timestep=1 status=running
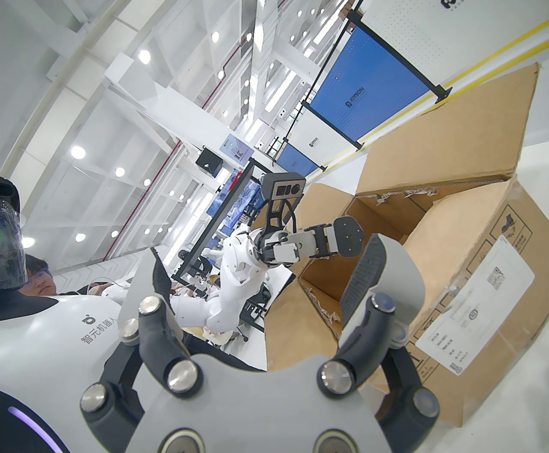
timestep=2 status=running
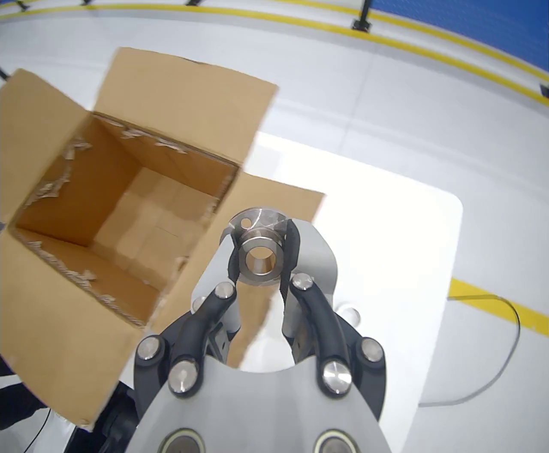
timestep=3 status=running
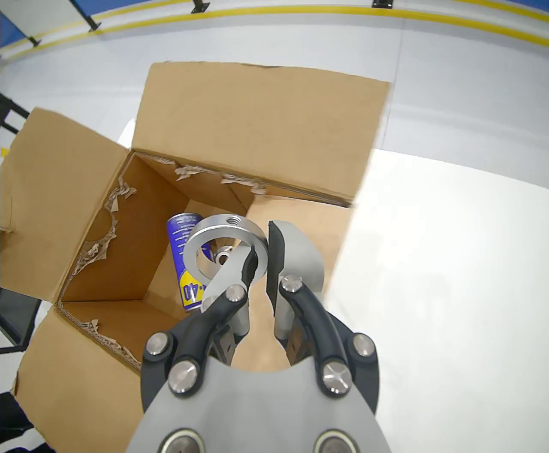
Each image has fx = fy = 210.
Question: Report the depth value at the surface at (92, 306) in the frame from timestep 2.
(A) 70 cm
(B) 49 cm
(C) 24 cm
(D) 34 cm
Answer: C

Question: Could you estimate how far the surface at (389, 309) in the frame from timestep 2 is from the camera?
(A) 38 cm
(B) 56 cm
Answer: A

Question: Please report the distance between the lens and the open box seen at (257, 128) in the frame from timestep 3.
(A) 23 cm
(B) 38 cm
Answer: A

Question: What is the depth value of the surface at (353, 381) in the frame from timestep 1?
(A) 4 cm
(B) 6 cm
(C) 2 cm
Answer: B

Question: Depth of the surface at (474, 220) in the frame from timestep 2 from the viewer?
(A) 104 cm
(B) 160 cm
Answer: A

